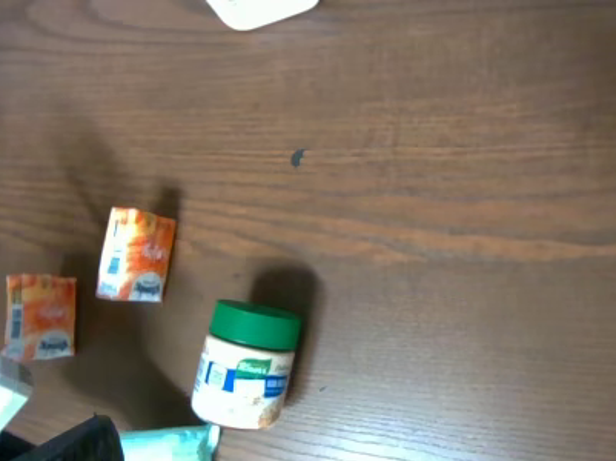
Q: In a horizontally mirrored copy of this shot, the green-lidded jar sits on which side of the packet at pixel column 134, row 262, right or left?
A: left
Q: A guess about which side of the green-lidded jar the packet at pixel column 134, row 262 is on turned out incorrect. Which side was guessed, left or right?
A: right
